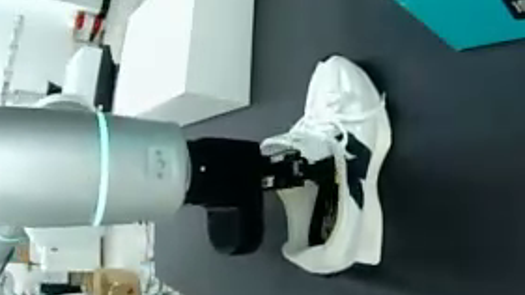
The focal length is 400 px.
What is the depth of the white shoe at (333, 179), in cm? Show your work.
Real size: about 25.2 cm
Opposite edges: (313, 76), (351, 264)
Apparent size = sqrt((351 - 313)^2 + (264 - 76)^2) = 192 px
Depth = focal length * real size / apparent size = 400 * 25.2 / 192 = 52.5 cm
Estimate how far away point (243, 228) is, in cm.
38.2
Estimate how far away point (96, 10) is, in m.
4.509
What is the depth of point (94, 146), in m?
0.280
